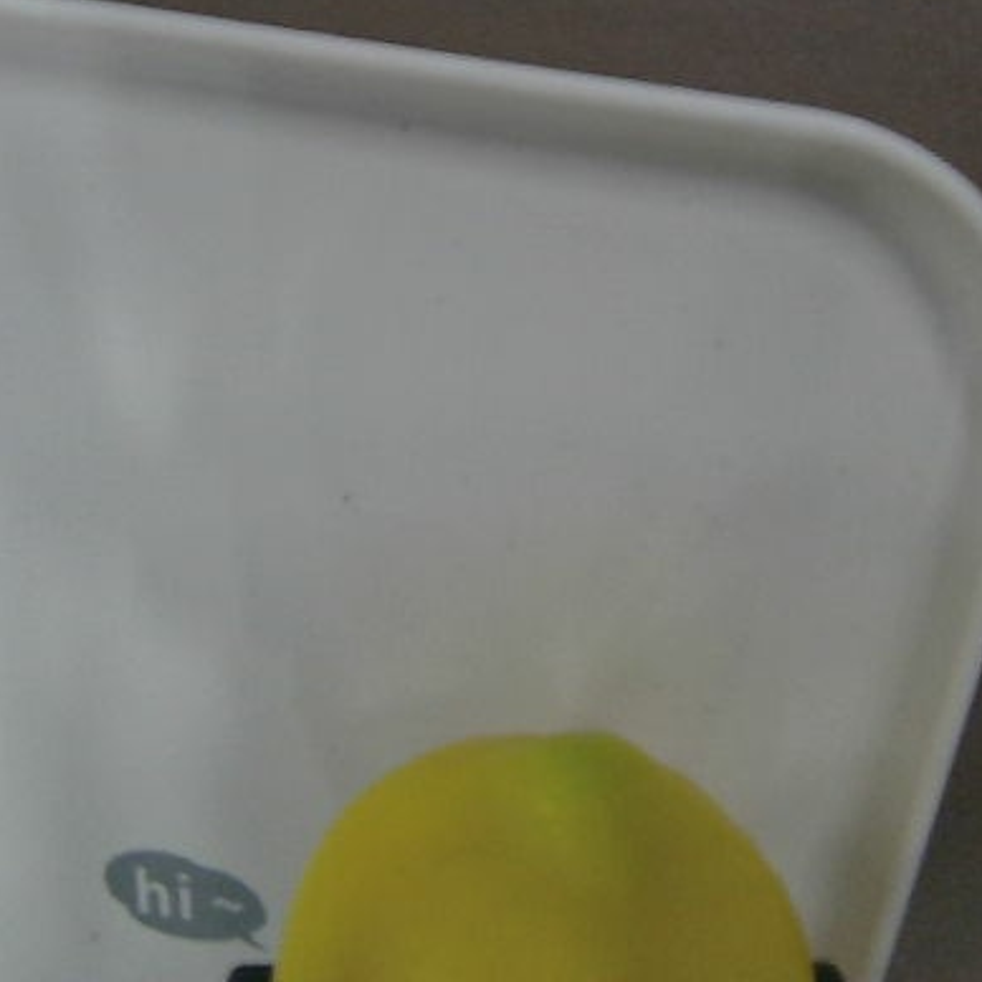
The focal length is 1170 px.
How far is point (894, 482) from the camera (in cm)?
15.1
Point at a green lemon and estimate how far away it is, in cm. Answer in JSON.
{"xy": [563, 856], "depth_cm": 12.8}
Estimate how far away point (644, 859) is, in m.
0.130
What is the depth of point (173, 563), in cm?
17.9
